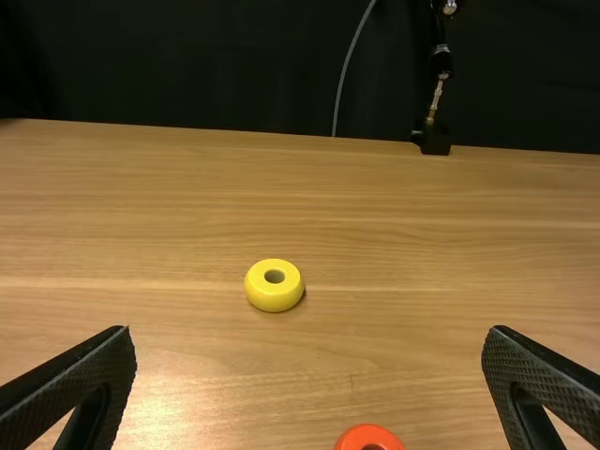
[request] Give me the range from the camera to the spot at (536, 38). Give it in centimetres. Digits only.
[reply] 64.0
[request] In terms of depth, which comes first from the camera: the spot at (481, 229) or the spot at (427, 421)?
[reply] spot at (427, 421)
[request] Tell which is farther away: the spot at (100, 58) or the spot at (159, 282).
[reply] spot at (100, 58)
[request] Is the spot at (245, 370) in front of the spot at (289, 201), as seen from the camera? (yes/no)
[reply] Yes
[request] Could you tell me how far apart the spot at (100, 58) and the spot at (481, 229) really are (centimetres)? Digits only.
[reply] 62.7
